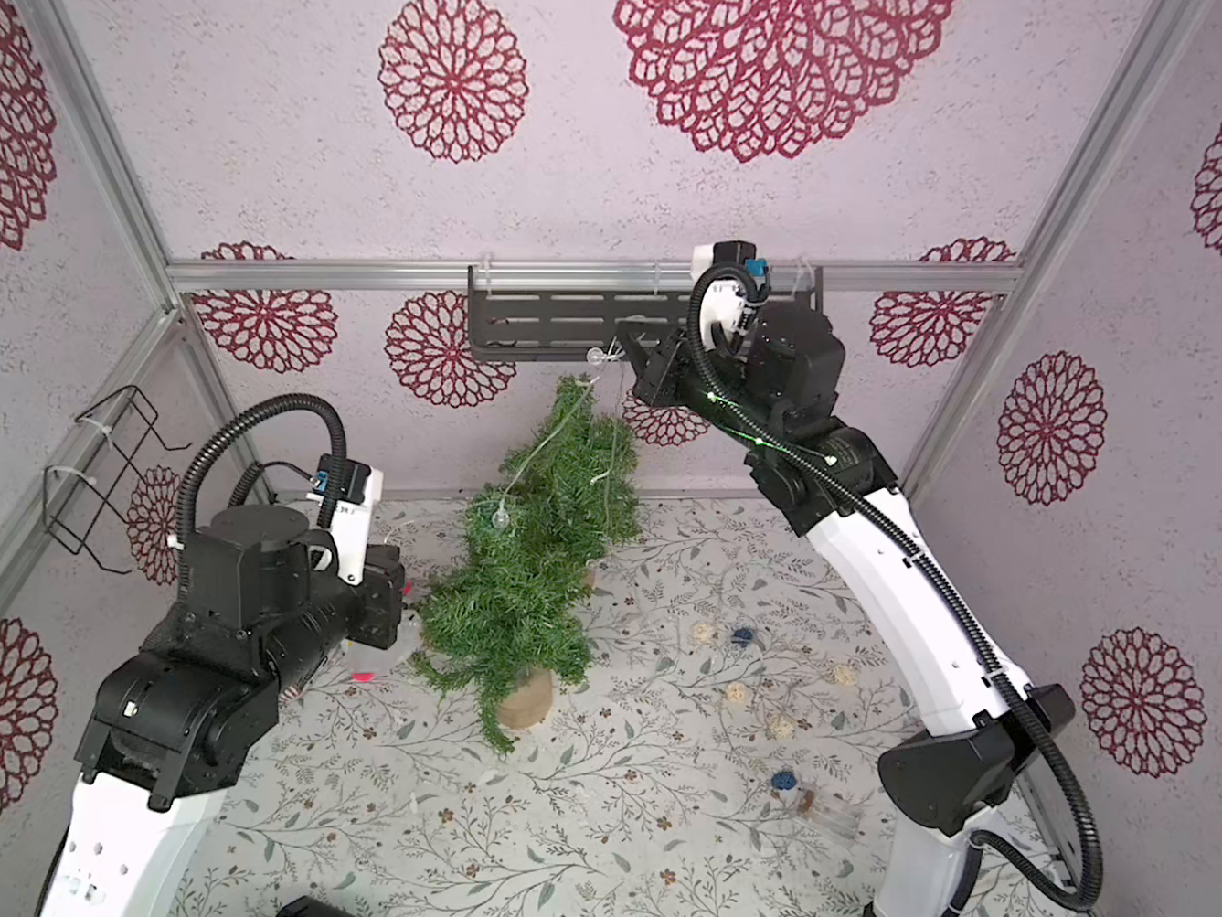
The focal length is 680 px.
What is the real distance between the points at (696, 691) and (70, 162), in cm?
102.6
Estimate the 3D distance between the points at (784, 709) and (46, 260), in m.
1.061
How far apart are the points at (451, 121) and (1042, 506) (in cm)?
93.3
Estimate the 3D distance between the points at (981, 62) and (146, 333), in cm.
107.8
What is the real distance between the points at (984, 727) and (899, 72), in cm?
75.4
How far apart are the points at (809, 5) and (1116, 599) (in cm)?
77.2
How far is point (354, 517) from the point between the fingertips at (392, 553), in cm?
11.0
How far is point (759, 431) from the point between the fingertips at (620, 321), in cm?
19.5
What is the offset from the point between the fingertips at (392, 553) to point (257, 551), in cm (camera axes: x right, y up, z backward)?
-2.6, -0.1, 22.1
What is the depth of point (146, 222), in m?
0.879
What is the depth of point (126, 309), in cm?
89.1
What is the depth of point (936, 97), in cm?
79.8
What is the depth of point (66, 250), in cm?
78.5
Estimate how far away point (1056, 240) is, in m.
0.892
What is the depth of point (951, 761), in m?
0.474
